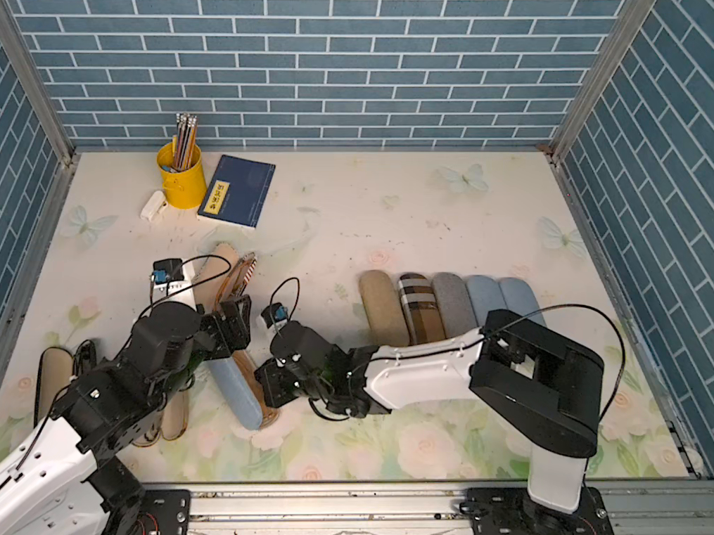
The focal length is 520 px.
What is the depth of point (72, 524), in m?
0.594
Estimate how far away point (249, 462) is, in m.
0.805
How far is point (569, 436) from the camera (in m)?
0.462
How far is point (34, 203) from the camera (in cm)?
113.9
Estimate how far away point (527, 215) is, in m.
1.128
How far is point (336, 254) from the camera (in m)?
1.048
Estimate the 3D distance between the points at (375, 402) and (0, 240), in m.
0.783
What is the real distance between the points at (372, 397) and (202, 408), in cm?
34.5
